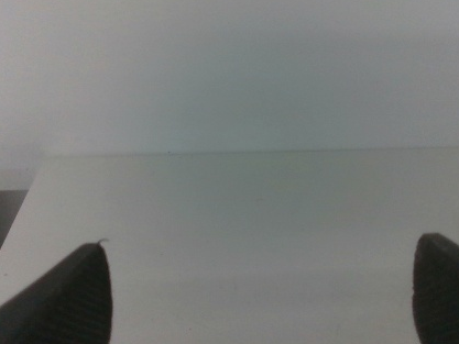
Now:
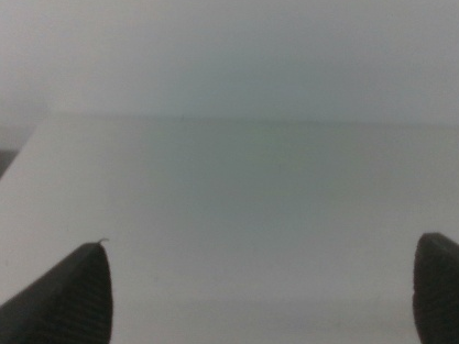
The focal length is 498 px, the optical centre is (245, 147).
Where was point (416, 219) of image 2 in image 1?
[377, 244]
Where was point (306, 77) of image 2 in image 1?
[279, 111]
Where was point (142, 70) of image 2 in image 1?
[130, 114]
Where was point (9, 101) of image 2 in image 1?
[10, 148]
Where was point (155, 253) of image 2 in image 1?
[150, 293]
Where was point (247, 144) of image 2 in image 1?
[228, 177]
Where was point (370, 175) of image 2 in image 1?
[338, 202]
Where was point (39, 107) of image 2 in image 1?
[37, 151]
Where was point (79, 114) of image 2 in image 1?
[75, 155]
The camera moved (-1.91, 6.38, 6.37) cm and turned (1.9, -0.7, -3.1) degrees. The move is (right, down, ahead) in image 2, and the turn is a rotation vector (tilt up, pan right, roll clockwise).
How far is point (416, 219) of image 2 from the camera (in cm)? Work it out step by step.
Match in image 1: (377, 244)
Lens distortion: small
With the camera's turn undone = (377, 244) rotated by (-1.9, 0.7, 3.1) degrees = (379, 269)
Shift in y = 269 − 219 = 50 px
Pixels from centre = 269 − 147 = 122 px
Depth = (focal length × move down − pixels from centre × move ahead) / shift = (498 × 6.38 − 122 × 6.37) / 50 = (3177.24 − 777.14) / 50 = 2400.1 / 50 = 48.0 cm
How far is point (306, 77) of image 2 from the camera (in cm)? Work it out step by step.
Match in image 1: (279, 111)
Lens distortion: small
With the camera's turn undone = (279, 111) rotated by (-1.9, 0.7, 3.1) degrees = (286, 130)
Shift in y = 130 − 77 = 53 px
Pixels from centre = 130 − 147 = -17 px
Depth = (focal length × move down − pixels from centre × move ahead) / shift = (498 × 6.38 − (-17) × 6.37) / 53 = (3177.24 − (-108.29)) / 53 = 3285.53 / 53 = 62.0 cm
